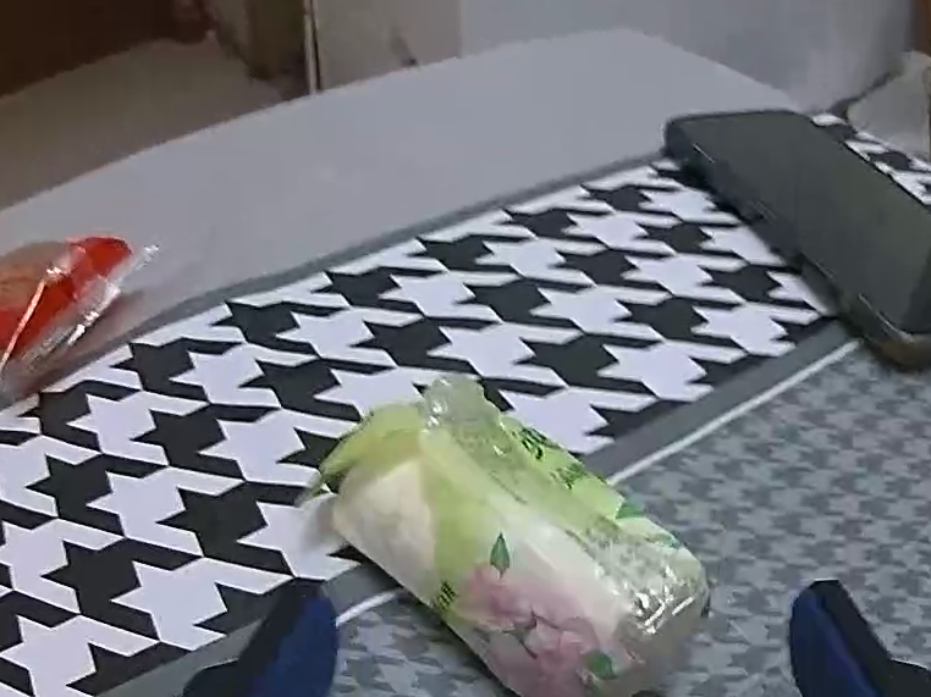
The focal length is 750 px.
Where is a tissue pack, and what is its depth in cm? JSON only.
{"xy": [519, 557], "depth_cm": 12.8}
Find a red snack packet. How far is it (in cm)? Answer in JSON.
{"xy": [37, 306], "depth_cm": 19.3}
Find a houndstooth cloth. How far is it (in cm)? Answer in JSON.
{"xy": [67, 520], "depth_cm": 16.5}
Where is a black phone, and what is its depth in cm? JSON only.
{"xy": [861, 239], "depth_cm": 24.7}
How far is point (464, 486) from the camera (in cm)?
13.7
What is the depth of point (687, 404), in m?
0.202
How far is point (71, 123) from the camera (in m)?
2.251
